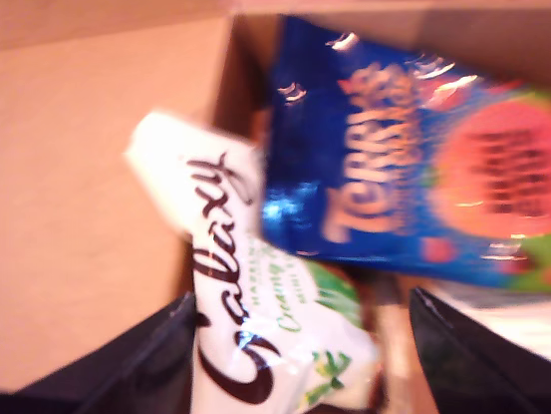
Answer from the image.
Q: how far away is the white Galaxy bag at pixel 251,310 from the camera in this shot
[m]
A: 0.145 m
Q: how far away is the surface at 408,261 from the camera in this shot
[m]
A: 0.174 m
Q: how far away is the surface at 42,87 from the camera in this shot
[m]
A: 0.208 m
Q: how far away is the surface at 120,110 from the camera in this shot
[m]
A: 0.195 m
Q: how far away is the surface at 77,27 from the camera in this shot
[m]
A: 0.214 m
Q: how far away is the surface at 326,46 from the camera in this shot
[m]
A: 0.201 m
